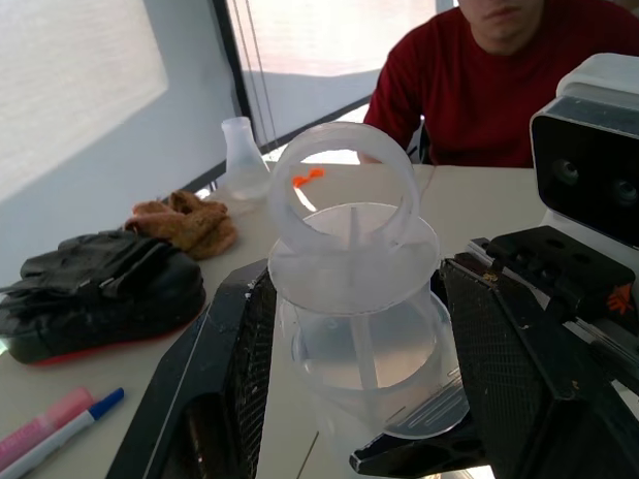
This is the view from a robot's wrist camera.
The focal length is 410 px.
| the point at (611,334) depth | 0.11 m |
| the point at (486,89)–the point at (602,131) distance | 0.84 m |
| foreground pick, the point at (86,310) vs the point at (225,258) | the point at (86,310) |
| Euclidean distance the point at (86,310) to the point at (27,198) | 0.38 m |
